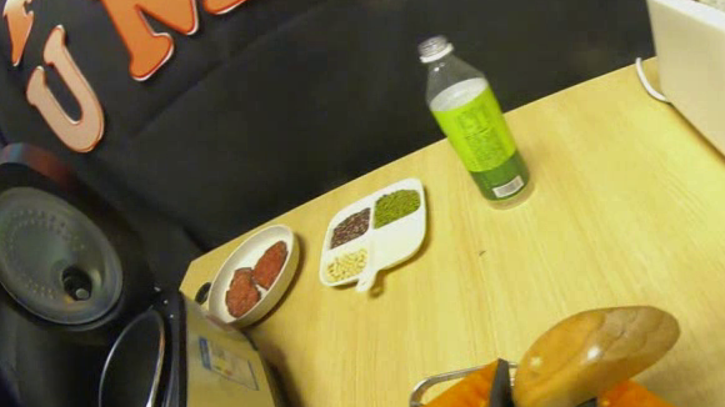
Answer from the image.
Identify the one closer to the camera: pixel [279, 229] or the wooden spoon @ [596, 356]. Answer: wooden spoon @ [596, 356]
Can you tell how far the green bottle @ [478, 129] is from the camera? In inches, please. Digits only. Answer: 14.7
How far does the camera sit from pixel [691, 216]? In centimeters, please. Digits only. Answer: 26.3
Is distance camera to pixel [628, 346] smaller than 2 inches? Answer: nope
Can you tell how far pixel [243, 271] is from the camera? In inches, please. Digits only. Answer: 27.5
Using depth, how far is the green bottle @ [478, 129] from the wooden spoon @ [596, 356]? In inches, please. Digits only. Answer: 12.4
